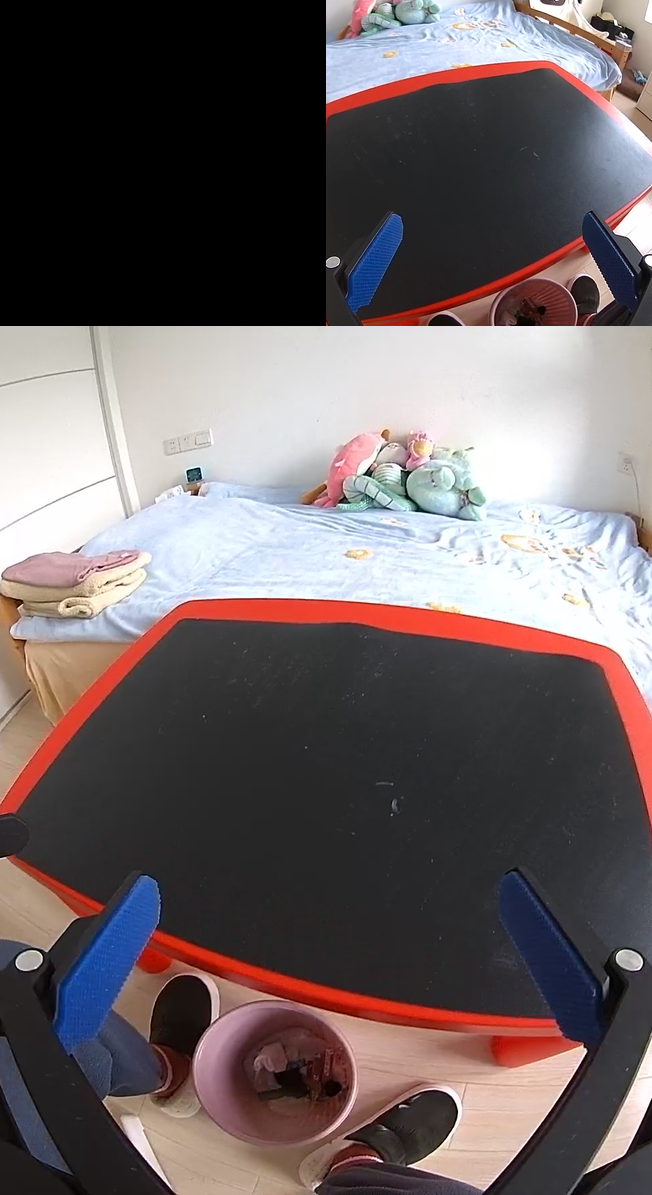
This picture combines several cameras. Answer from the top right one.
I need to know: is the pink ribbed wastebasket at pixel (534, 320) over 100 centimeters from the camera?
No.
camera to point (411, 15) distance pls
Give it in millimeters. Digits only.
1064
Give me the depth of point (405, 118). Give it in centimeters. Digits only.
42.9
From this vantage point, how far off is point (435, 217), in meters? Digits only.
0.295
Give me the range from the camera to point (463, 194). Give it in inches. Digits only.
12.7
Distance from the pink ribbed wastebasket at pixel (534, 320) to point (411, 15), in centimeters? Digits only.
158.2
